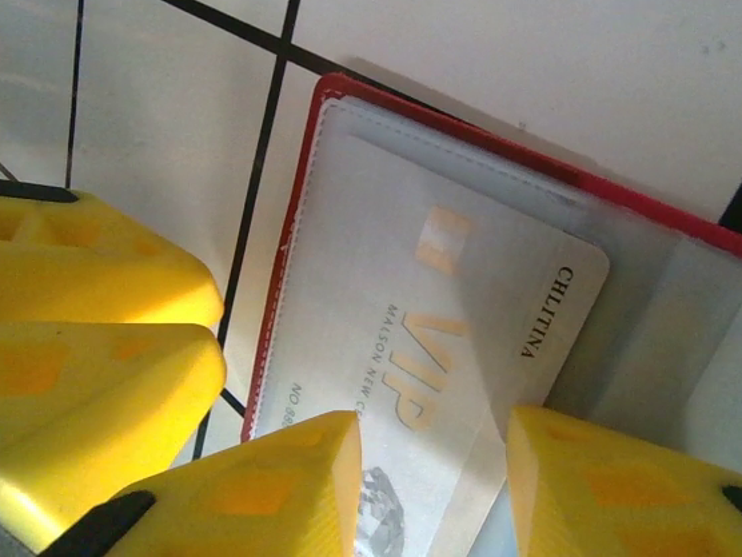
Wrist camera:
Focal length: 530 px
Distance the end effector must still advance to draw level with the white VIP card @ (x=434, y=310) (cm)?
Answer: 1.2
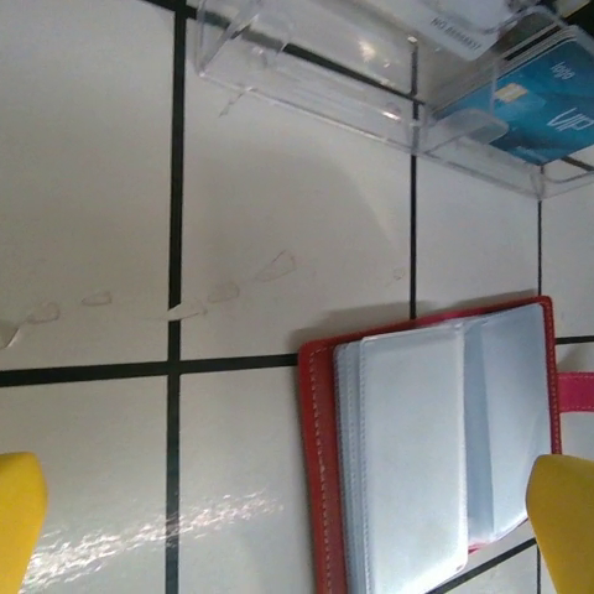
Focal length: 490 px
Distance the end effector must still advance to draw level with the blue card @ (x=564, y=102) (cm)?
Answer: 13.2
